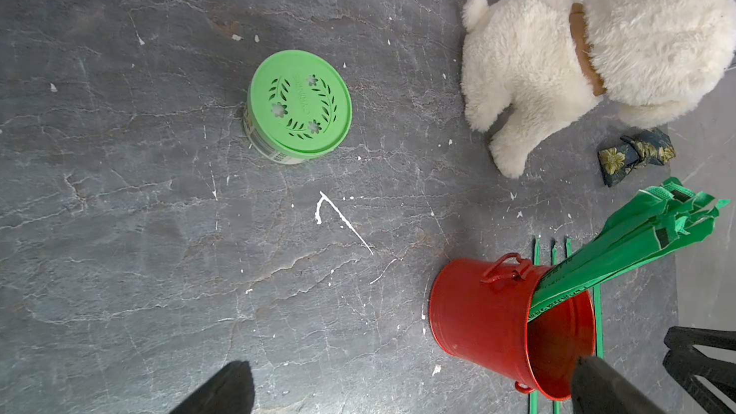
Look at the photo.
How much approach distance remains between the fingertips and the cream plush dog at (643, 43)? 9.0 inches
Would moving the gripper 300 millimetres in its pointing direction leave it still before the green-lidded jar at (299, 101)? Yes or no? no
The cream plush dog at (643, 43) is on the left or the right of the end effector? right
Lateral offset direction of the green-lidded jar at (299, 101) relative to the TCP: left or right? left
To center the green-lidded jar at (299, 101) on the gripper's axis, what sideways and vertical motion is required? 3.0 inches left, 1.5 inches up
